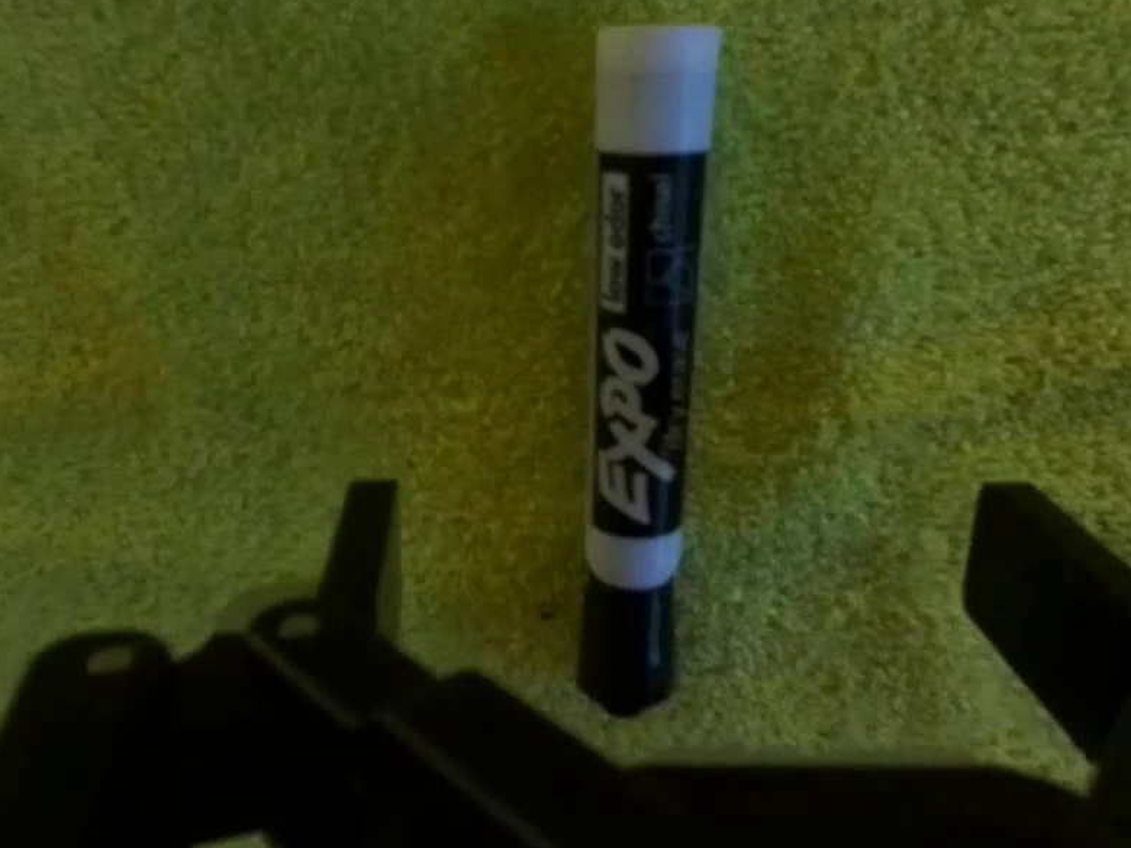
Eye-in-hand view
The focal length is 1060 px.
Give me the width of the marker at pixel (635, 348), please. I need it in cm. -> 1.6 cm
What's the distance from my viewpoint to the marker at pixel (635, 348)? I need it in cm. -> 17.1 cm
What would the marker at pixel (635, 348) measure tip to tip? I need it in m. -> 0.122 m
